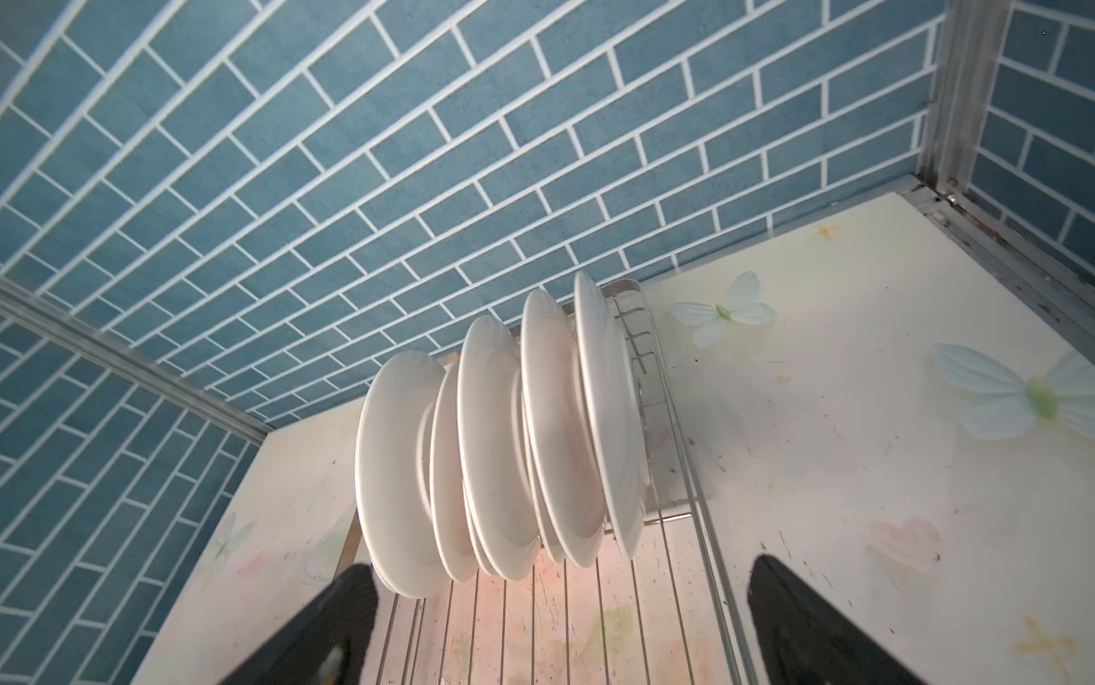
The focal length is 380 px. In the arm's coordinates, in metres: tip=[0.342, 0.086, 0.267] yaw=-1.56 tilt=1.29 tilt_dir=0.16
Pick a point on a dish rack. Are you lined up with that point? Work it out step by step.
Dish rack: at (617, 621)
Where the gripper would land if it went straight down: below the image
Gap right in the image ≈ -0.072 m
Gap up in the image ≈ 0.049 m
Image right, in the arm's axes = (cos(yaw), sin(yaw)) = (cos(-1.56), sin(-1.56)) = (0.011, -1.000)
Image up, in the arm's axes = (-sin(yaw), cos(yaw)) = (1.000, 0.011)
Move = gap right * image right + gap up * image up = -0.072 * (0.011, -1.000) + 0.049 * (1.000, 0.011) = (0.048, 0.073) m
New position = tip + move = (0.342, 0.086) + (0.048, 0.073) = (0.390, 0.159) m
Distance to move = sqrt(0.048^2 + 0.073^2) = 0.087 m
Lined up (within 0.02 m)? 0.087 >= 0.02, so no
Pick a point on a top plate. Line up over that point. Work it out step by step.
Top plate: at (397, 412)
Where the gripper would land if it went straight down: below the image
Gap right in the image ≈ -0.174 m
Gap up in the image ≈ 0.157 m
Image right, in the arm's axes = (cos(yaw), sin(yaw)) = (cos(-1.56), sin(-1.56)) = (0.011, -1.000)
Image up, in the arm's axes = (-sin(yaw), cos(yaw)) = (1.000, 0.011)
Move = gap right * image right + gap up * image up = -0.174 * (0.011, -1.000) + 0.157 * (1.000, 0.011) = (0.155, 0.176) m
New position = tip + move = (0.342, 0.086) + (0.155, 0.176) = (0.497, 0.262) m
Distance to move = sqrt(0.155^2 + 0.176^2) = 0.235 m
Already lined up (within 0.02 m)? 0.235 >= 0.02, so no
